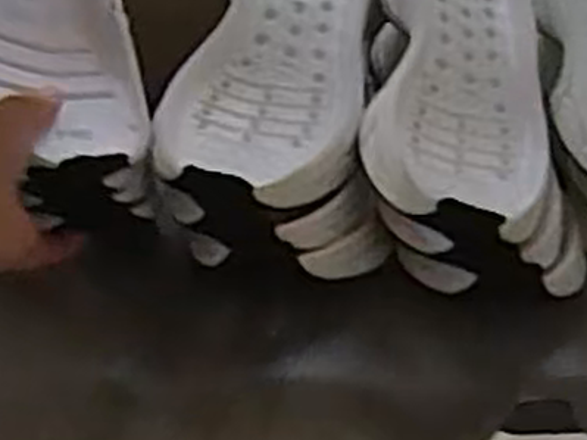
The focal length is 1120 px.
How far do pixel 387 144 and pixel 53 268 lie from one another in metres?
0.19

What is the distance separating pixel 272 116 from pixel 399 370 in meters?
0.17

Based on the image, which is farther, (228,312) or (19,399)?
(228,312)

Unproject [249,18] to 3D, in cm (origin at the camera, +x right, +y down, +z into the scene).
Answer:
(-2.7, -12.6, 70.0)

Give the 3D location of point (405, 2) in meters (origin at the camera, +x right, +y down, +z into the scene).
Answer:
(0.074, -0.145, 0.736)

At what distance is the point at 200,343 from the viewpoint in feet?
1.95

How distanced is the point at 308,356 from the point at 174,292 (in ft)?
0.28

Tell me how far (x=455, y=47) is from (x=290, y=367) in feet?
0.82

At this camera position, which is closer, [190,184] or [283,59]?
[190,184]

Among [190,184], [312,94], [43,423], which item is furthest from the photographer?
[312,94]

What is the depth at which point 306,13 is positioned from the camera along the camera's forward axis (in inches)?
28.14

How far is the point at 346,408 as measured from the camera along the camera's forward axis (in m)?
0.56

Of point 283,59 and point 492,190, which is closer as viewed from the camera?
point 492,190

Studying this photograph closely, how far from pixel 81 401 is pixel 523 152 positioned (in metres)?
0.29

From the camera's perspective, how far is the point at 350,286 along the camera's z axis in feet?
2.06

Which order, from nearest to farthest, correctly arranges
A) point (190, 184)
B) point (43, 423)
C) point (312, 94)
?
point (43, 423) → point (190, 184) → point (312, 94)

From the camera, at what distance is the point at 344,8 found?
0.72 m

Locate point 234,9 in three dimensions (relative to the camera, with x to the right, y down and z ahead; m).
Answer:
(-0.037, -0.132, 0.704)

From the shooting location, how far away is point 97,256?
622 mm

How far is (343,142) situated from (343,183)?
25mm

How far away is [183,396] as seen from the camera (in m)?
0.55

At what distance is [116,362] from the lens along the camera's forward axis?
0.58 metres

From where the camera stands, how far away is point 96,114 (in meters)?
0.61
